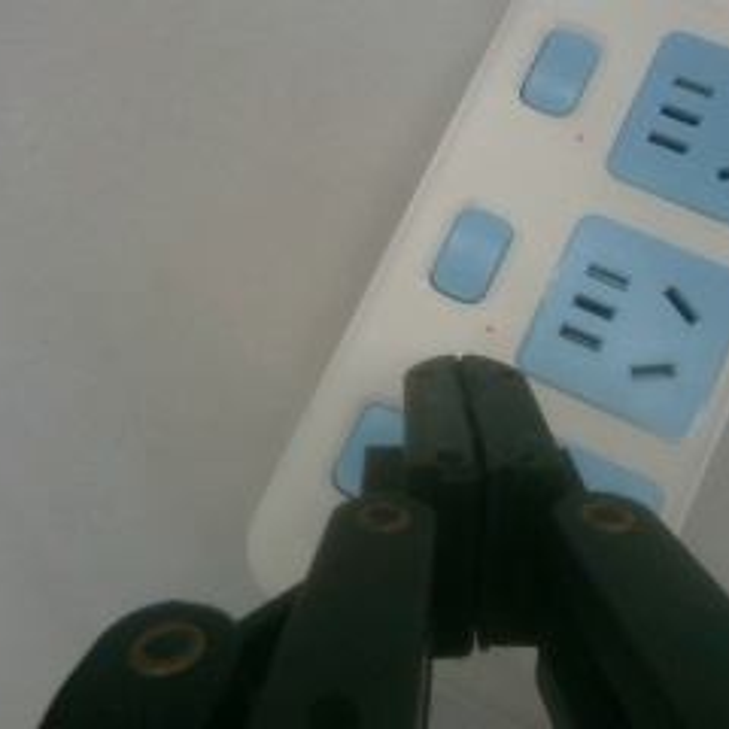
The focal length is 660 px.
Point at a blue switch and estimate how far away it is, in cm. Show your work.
Position in the image: (560, 74)
Opposite edges: (535, 60), (584, 84)
Apparent size = √((584 - 535)² + (84 - 60)²) = 55 px
Real size ≈ 1.1 cm
Distance from the camera = focal length × real size / apparent size = 660 × 1.1 / 55 = 13.2 cm
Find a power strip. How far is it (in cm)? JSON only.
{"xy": [599, 235], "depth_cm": 12.4}
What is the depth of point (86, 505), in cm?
15.5
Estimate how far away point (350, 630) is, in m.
0.055
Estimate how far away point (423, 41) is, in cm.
16.6
